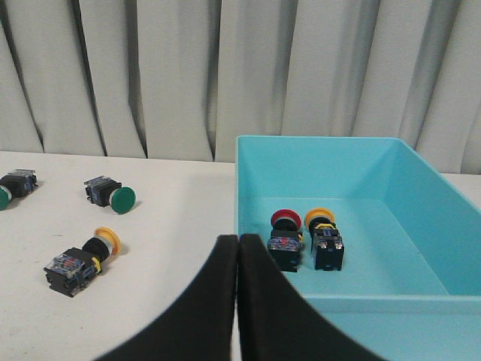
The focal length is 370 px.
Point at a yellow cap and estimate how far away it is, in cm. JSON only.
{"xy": [104, 232], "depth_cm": 43.5}
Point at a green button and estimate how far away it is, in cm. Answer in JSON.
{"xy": [122, 202], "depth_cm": 52.6}
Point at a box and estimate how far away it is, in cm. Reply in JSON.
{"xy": [389, 236], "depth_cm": 49.3}
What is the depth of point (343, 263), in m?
0.442
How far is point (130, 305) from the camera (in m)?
0.380
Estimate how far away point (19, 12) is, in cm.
58.4
